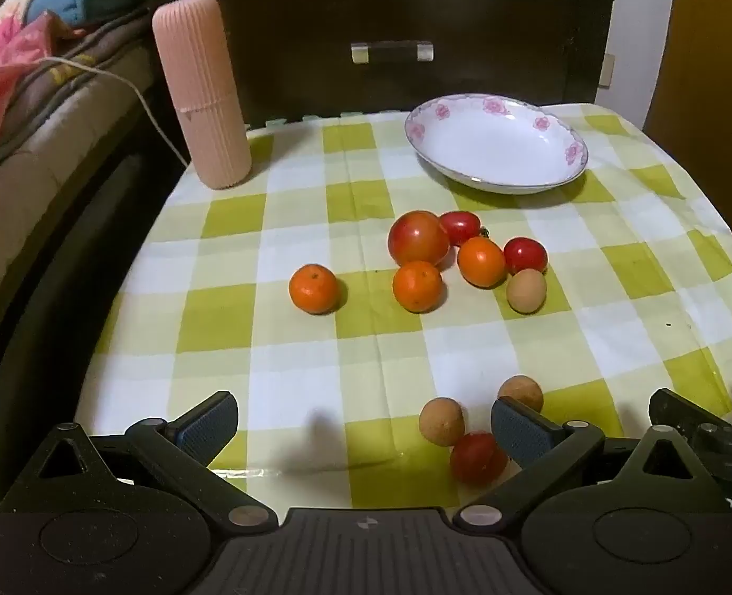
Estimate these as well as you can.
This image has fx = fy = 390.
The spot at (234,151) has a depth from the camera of 337 millimeters.
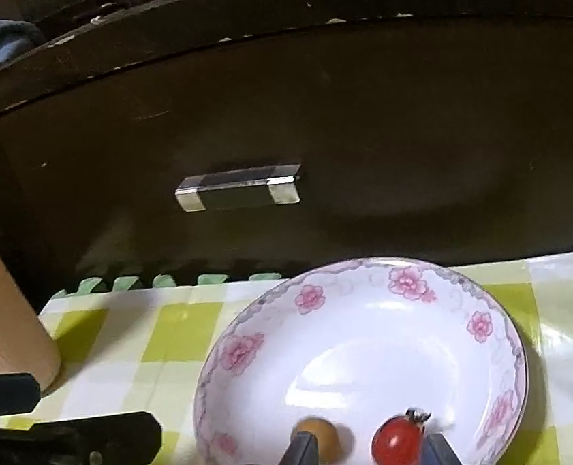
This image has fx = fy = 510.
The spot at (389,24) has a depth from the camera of 265 millimeters.
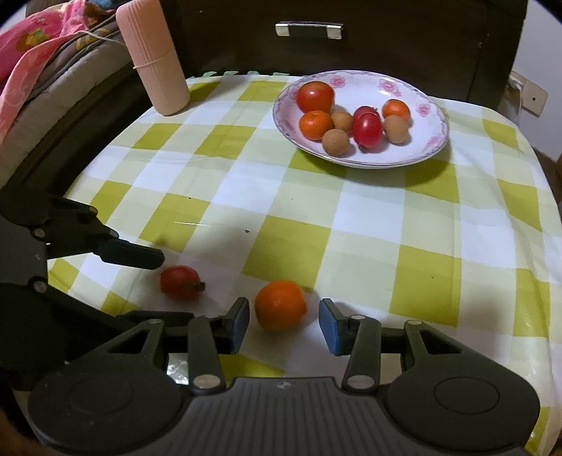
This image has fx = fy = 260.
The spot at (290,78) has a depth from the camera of 330 millimeters.
